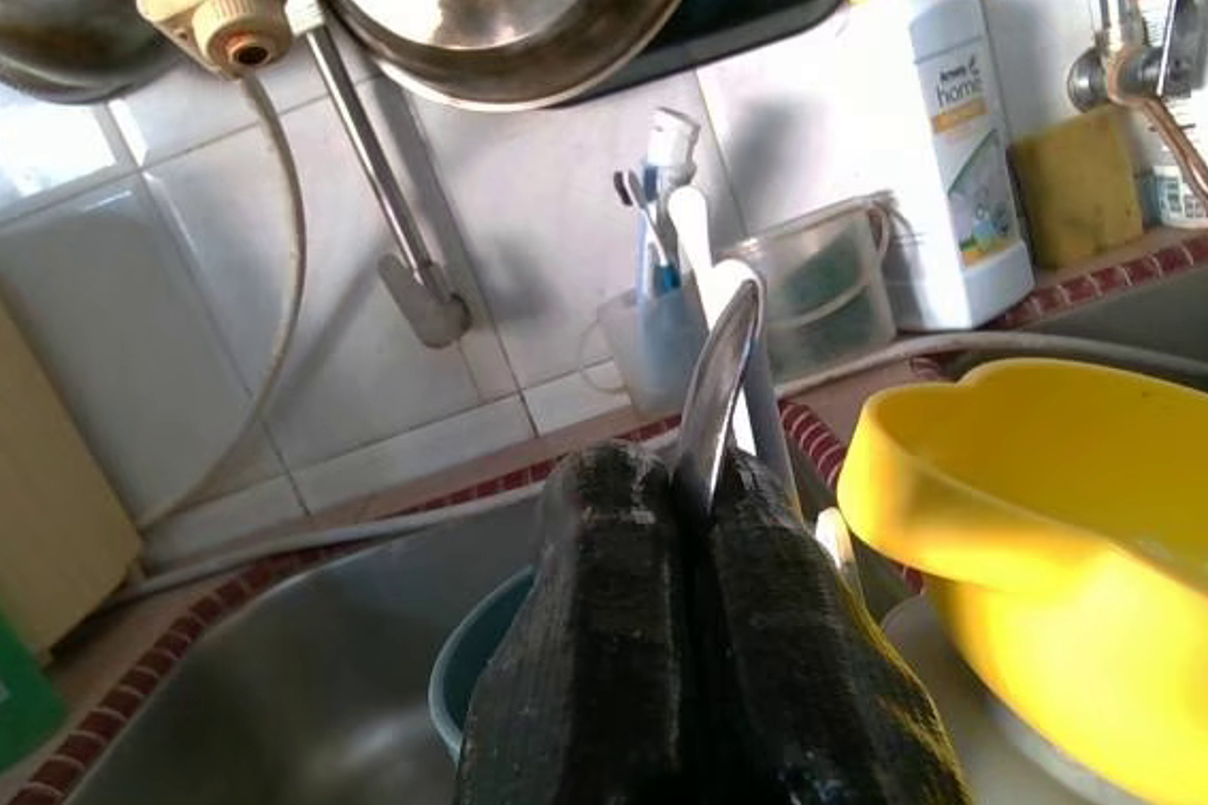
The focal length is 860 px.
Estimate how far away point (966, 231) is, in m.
0.51
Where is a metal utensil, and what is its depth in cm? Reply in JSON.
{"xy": [484, 7], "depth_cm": 50.1}
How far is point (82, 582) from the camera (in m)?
0.55
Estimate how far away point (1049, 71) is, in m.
0.58
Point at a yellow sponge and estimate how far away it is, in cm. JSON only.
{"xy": [1076, 182], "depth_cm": 56.8}
